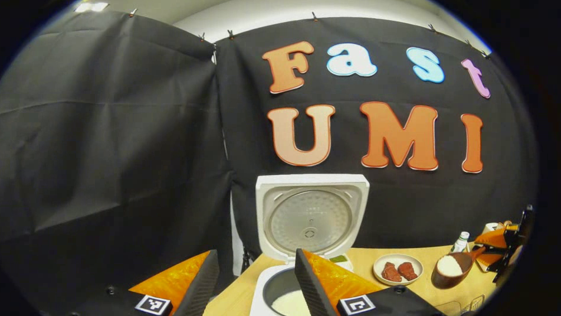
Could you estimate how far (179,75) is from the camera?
2.555 feet

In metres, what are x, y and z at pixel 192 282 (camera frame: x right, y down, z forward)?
(-0.050, 0.081, 0.078)

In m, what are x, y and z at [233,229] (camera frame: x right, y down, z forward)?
(-0.300, 0.531, 1.129)

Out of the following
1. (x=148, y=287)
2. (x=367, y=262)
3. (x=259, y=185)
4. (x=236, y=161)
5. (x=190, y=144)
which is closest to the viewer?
(x=148, y=287)

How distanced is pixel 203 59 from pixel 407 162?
4.173 ft

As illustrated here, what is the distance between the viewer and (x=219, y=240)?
38.92 inches

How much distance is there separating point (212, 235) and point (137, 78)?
38.94 inches

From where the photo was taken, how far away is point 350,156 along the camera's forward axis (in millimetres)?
782

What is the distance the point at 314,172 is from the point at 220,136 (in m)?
0.594

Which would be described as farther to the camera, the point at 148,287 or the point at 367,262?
the point at 367,262

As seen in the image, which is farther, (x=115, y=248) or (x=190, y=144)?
(x=190, y=144)

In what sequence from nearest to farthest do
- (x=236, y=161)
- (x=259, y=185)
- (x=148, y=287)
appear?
(x=148, y=287) < (x=259, y=185) < (x=236, y=161)

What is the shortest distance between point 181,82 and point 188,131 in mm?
304

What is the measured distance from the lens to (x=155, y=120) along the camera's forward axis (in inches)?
24.86

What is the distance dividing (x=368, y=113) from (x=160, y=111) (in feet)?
2.878

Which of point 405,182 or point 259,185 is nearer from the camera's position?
point 259,185

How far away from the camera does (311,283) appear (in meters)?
0.090

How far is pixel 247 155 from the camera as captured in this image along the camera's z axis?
1058mm

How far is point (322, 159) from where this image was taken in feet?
2.761

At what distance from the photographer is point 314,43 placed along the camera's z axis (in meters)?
0.815

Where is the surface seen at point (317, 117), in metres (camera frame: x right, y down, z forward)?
(0.169, -0.209, 0.835)

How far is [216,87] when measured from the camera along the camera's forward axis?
1.087 metres

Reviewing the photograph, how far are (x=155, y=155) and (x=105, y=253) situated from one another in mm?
472
